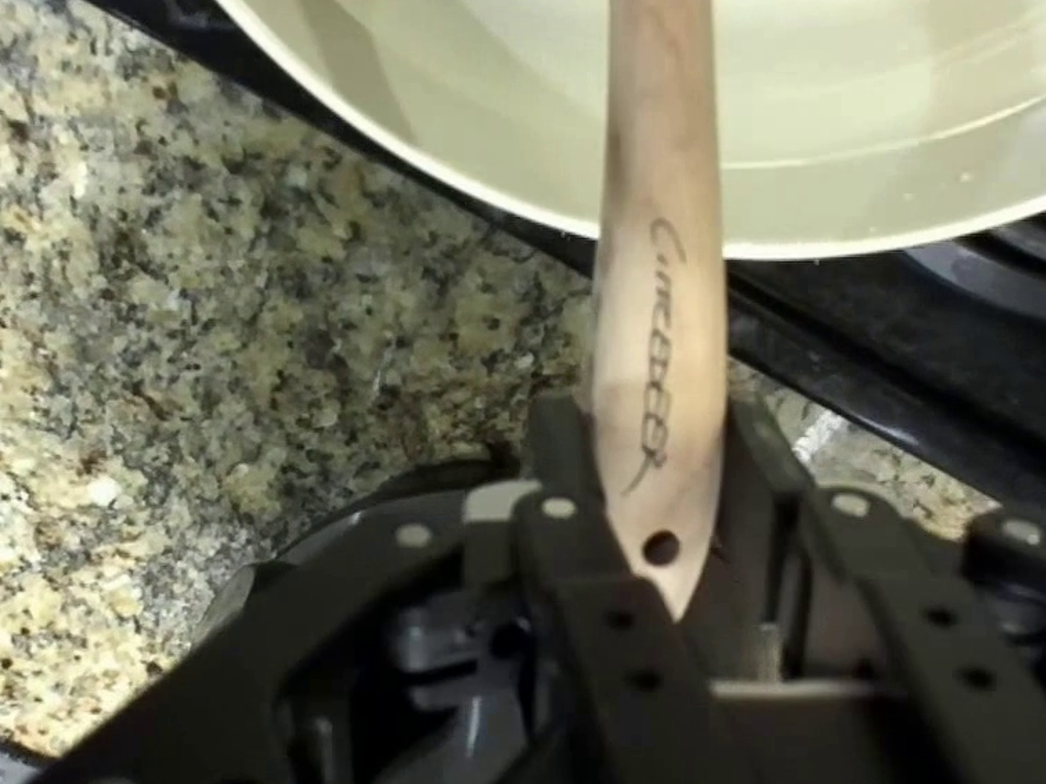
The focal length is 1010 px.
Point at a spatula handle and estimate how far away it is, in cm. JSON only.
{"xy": [663, 289], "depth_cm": 16.1}
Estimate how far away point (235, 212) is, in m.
0.359
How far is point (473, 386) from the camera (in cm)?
38.7
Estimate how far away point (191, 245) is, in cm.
36.7
